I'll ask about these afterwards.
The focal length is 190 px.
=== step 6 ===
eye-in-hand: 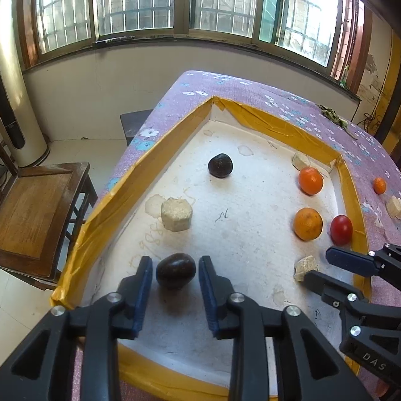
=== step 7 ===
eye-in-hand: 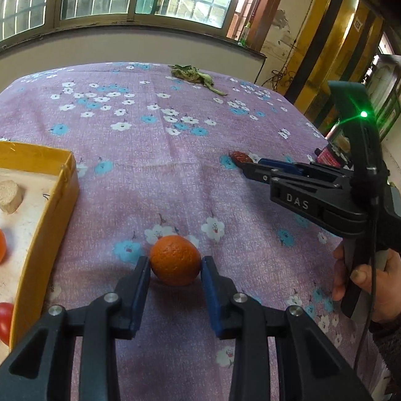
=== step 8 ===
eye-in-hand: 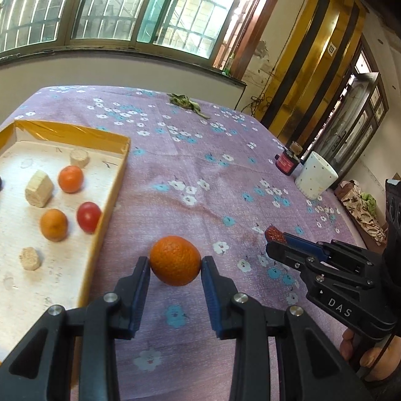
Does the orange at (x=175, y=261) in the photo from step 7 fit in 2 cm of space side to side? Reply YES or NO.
NO
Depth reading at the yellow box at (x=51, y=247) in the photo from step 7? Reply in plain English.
The z-distance from the camera to the yellow box at (x=51, y=247) in the photo from step 7 is 11.2 cm.
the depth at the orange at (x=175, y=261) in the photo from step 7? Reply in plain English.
The image puts the orange at (x=175, y=261) in the photo from step 7 at a depth of 11.1 cm.
